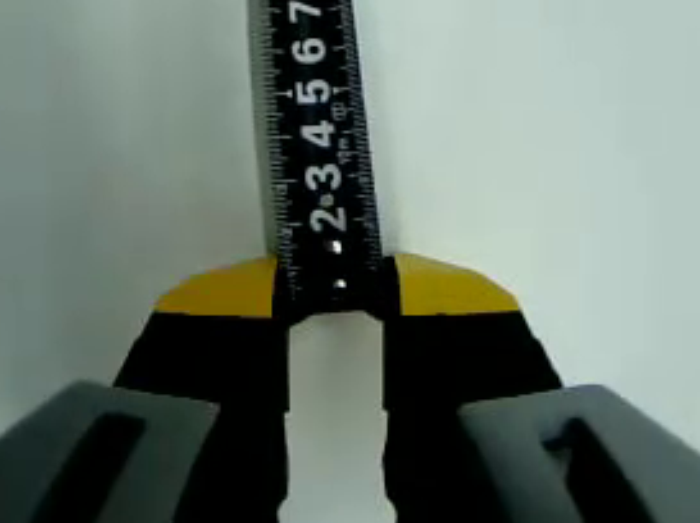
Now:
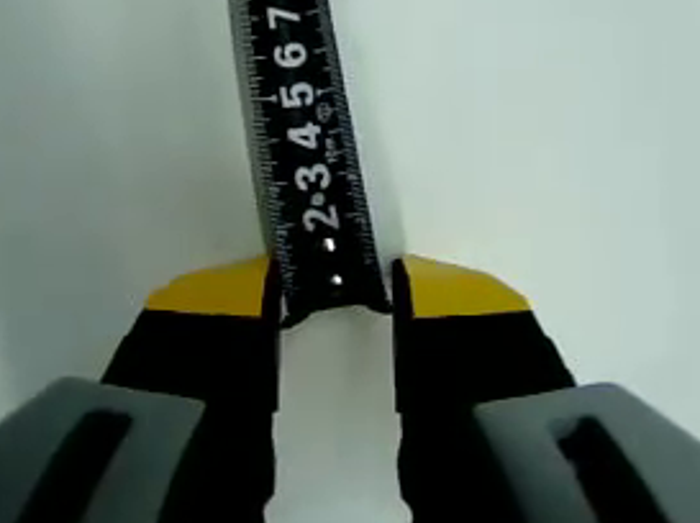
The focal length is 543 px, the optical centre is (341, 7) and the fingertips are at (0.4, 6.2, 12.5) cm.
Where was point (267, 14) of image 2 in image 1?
[289, 7]
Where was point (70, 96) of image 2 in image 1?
[77, 97]
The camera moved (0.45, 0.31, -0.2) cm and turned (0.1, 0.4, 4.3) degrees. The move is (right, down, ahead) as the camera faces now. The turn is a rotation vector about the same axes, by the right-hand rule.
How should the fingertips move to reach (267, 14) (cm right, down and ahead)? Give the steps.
Match in image 1: (289, 7)
Lens distortion: small
Corrected for the turn = (289, 7) rotated by (-0.1, -0.4, -4.3) degrees = (285, 12)
Shift in x = 285 - 267 = 18 px
Pixels from centre = 285 - 341 = -56 px
Depth = (focal length * move right - pixels from centre * move ahead) / shift = (543 * 0.45 - (-56) * (-0.2)) / 18 = (244.35 - 11.2) / 18 = 233.15 / 18 = 13.0 cm
Right of the camera = (x - centre x) * depth / focal length = (267 - 341) * 13.0 / 543 = -1.8 cm
Down from the camera = (y - centre y) * depth / focal length = (14 - 7) * 13.0 / 543 = 0.2 cm
Offset = (right, down, depth) - fingertips = (-1.8, 0.2, 13.0) - (0.4, 6.2, 12.5) = (-2.2, -6.0, 0.5) cm
Between the fingers? no
